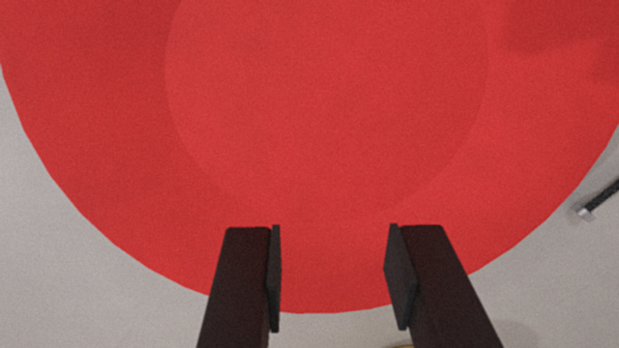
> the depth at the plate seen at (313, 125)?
About 16.4 cm.
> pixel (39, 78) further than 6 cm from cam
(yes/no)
Yes.
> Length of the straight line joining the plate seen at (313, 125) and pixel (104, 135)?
About 8.7 cm.
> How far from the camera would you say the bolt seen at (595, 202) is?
About 19.1 cm.
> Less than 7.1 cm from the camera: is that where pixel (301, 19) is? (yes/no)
No.
